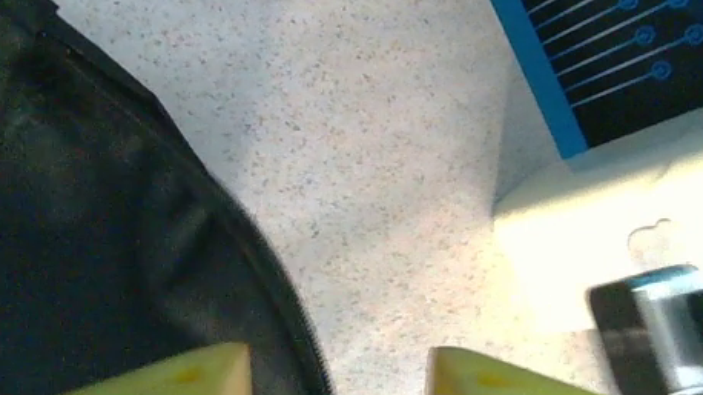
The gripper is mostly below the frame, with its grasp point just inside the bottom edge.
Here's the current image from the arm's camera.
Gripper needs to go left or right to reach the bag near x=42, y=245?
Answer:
Left, that's it.
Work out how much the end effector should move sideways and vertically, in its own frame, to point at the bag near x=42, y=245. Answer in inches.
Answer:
You'd move 5.3 inches to the left and 3.3 inches down.
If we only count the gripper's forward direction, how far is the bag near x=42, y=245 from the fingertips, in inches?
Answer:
6.0 inches in the pointing direction.
